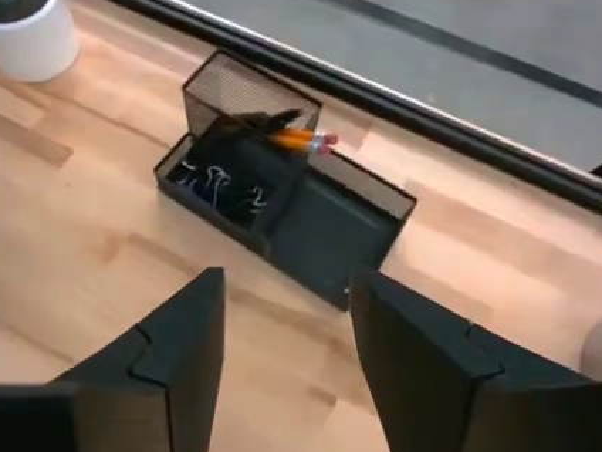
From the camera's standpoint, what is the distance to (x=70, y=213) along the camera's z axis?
403mm

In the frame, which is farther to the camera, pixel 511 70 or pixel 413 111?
pixel 511 70

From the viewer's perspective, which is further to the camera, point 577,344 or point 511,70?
point 511,70

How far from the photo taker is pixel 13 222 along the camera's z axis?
393mm

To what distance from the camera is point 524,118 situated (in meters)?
1.697

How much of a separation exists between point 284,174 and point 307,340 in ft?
0.478

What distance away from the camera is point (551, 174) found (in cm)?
46.7

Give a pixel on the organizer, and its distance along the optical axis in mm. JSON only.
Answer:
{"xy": [281, 192], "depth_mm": 411}

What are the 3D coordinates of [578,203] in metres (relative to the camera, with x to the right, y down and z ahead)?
(0.265, -0.022, 0.468)

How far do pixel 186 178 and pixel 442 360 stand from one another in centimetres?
36.9

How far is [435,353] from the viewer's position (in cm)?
7.3

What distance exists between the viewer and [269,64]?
49.1 centimetres

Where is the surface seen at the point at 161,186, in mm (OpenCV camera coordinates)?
(-129, -36, 415)

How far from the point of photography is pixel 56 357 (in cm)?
35.7

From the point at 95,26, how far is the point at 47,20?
88mm

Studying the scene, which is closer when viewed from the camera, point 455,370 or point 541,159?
point 455,370

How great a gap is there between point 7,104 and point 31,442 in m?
0.510

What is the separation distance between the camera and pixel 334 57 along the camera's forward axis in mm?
1659
